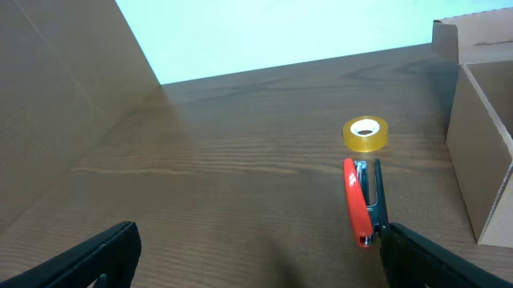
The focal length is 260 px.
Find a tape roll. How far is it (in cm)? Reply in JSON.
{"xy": [365, 129], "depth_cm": 34.3}
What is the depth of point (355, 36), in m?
0.54
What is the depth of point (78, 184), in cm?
45.8
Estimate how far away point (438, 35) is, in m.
0.30
